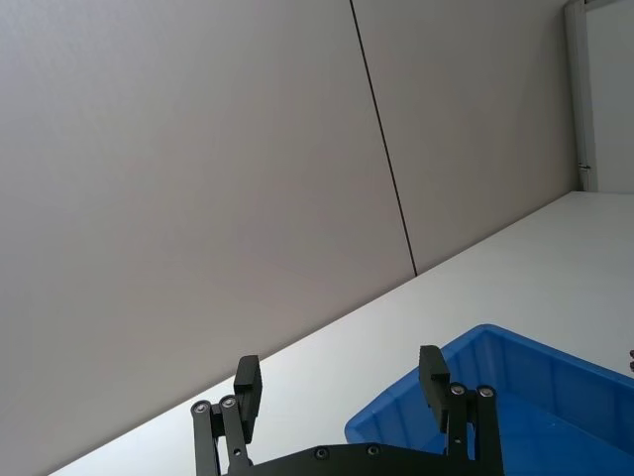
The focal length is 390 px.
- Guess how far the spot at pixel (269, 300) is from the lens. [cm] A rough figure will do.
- 54 cm
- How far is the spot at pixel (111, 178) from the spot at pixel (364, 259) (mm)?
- 363 mm
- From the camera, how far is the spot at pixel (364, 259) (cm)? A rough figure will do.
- 61 cm
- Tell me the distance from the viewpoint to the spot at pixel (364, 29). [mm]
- 549 mm
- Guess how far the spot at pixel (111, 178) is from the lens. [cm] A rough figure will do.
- 43 cm
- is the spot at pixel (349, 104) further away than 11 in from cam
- yep
